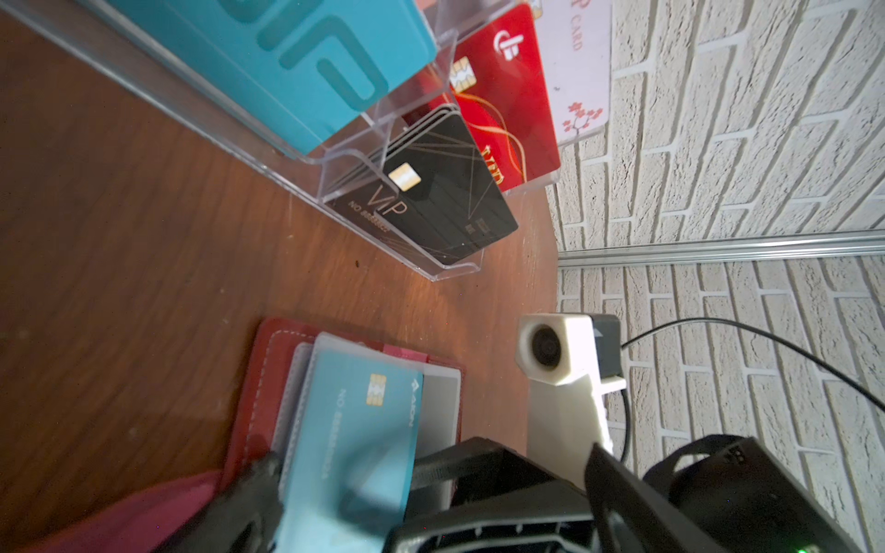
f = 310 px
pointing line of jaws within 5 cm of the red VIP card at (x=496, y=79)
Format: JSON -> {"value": false}
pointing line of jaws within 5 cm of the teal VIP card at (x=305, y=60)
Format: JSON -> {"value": false}
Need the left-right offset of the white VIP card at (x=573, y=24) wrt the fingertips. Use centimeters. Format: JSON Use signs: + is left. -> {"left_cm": -5.7}
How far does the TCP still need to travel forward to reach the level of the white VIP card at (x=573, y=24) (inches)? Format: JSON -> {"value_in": 3.6}
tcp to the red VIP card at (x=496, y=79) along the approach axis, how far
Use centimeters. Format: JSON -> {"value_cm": 7.7}
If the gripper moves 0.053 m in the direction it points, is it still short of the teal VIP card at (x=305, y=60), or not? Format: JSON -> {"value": false}
